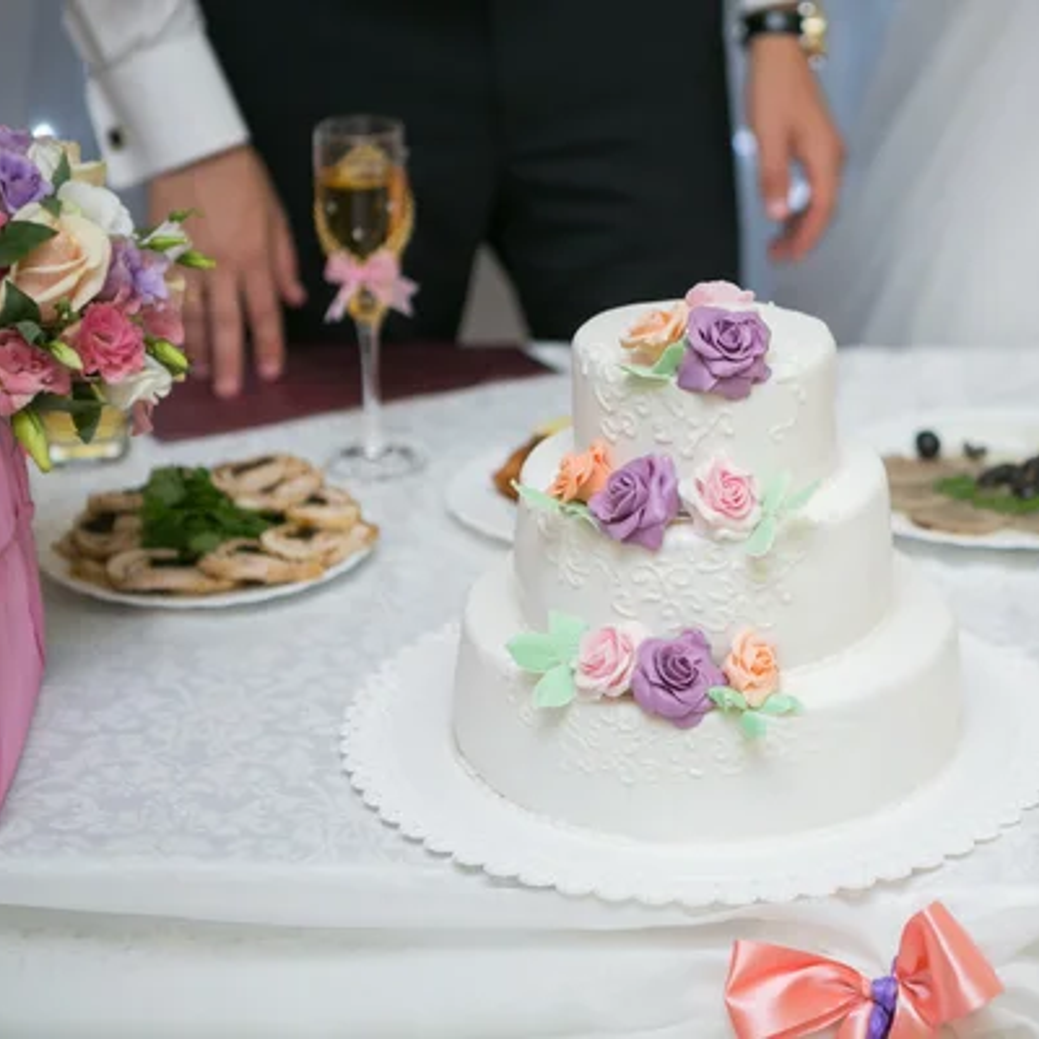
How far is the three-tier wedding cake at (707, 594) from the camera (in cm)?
108.1
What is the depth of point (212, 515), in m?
1.431
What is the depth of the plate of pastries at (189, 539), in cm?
143.0
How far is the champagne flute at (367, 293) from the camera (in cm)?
168.0
